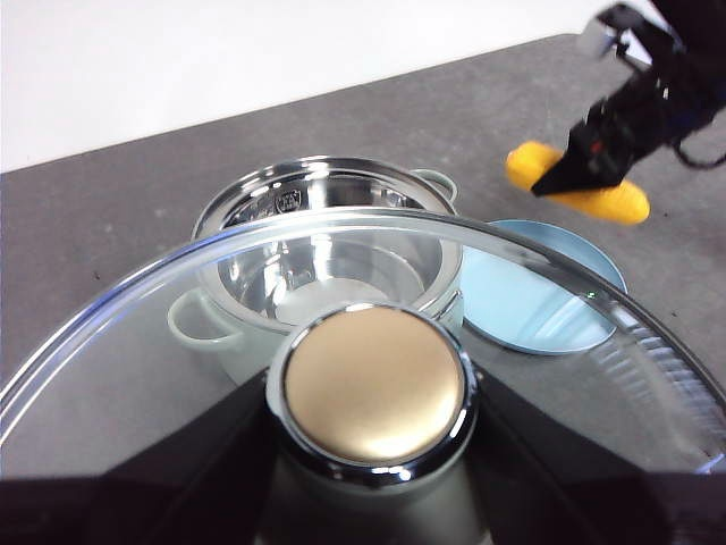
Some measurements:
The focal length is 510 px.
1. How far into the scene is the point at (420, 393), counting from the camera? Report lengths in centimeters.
The camera is 9.4 centimeters from the point at (420, 393).
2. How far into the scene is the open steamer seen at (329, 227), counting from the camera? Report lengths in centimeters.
The camera is 19.9 centimeters from the open steamer seen at (329, 227).
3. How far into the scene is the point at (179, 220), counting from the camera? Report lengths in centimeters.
The camera is 66.8 centimeters from the point at (179, 220).
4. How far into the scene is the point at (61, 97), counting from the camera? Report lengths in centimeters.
The camera is 72.0 centimeters from the point at (61, 97).
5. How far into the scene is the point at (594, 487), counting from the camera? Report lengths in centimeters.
The camera is 6.8 centimeters from the point at (594, 487).
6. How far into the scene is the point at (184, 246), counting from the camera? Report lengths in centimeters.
The camera is 18.9 centimeters from the point at (184, 246).
